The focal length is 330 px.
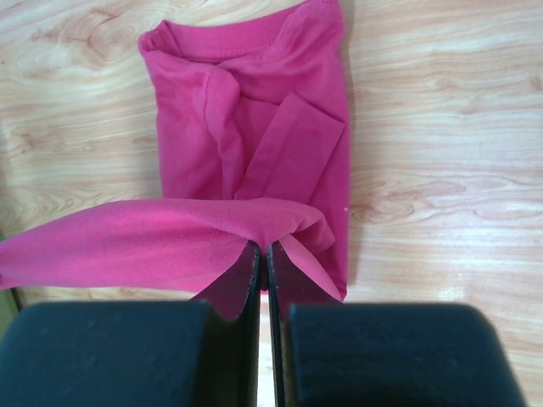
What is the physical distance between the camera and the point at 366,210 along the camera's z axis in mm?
264

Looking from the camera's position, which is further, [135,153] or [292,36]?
[135,153]

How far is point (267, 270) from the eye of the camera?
0.341 ft

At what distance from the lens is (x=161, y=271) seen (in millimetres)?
165

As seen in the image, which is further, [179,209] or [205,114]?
[205,114]

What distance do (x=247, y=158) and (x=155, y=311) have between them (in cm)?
24.9

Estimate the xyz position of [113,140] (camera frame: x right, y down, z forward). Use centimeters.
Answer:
(-16.6, -6.7, 35.2)

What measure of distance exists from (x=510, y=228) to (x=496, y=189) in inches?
1.15

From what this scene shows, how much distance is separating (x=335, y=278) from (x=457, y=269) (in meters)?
0.092

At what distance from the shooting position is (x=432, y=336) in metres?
0.032

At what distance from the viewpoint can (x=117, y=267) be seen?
0.169 metres

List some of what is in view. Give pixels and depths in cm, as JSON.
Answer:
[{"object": "shirt", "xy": [246, 127], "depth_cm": 27.3}]

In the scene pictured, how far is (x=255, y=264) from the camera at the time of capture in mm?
109

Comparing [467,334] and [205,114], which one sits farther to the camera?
[205,114]

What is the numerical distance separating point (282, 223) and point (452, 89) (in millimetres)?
166

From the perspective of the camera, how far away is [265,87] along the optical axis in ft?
0.856

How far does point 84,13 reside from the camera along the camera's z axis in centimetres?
33.2

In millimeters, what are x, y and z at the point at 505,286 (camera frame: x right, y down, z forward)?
(172, 61, 236)
